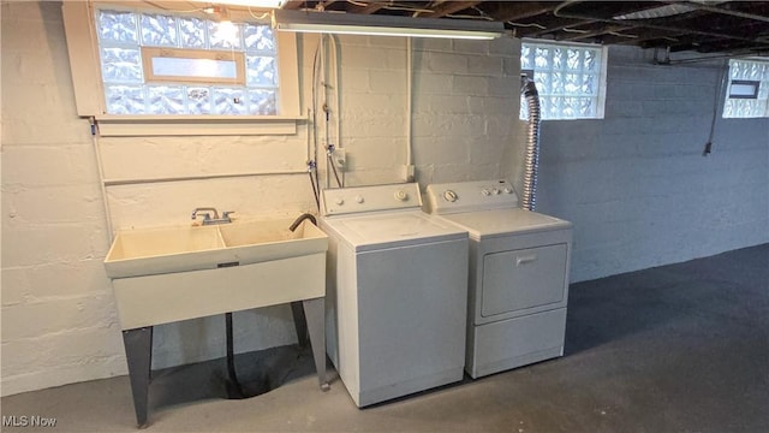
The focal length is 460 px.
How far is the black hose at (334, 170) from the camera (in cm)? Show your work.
Edges: (328, 153), (340, 188)
Real span: about 21.6 cm
Span in pixels = sqrt((340 - 328)^2 + (188 - 153)^2) = 37 px
Depth = focal length * real span / span in pixels = 460 * 21.6 / 37 = 268.5 cm
